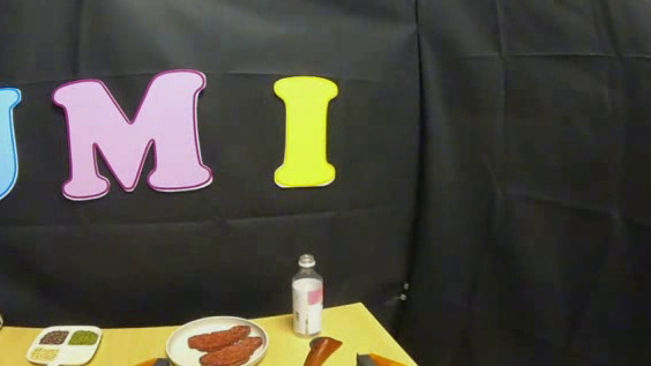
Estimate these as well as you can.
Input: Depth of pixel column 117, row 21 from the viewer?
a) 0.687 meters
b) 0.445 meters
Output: a) 0.687 meters
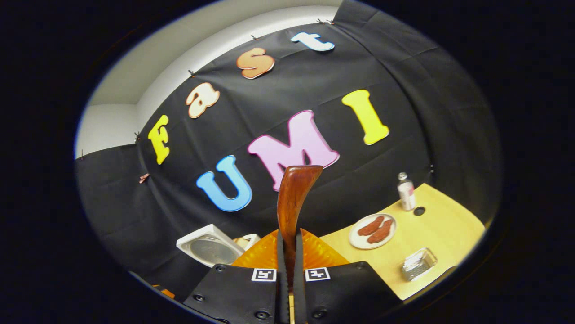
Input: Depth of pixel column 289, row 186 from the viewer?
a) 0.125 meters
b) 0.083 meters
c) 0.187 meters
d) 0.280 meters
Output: a) 0.125 meters
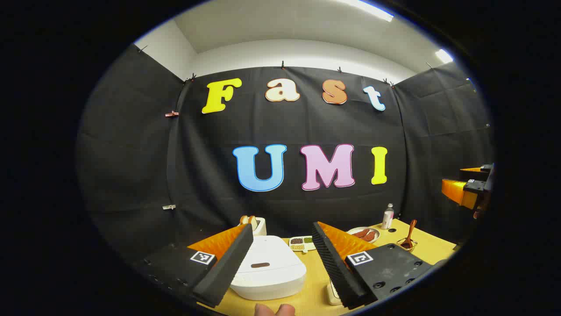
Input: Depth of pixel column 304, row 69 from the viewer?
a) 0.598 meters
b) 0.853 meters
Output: b) 0.853 meters
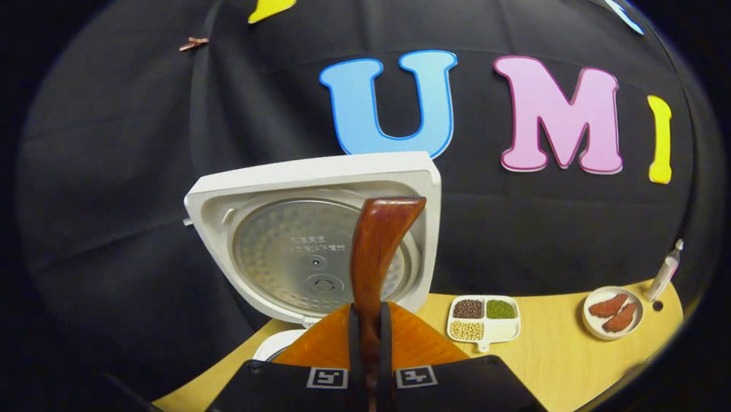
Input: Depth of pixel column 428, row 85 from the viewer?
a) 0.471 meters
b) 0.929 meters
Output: a) 0.471 meters
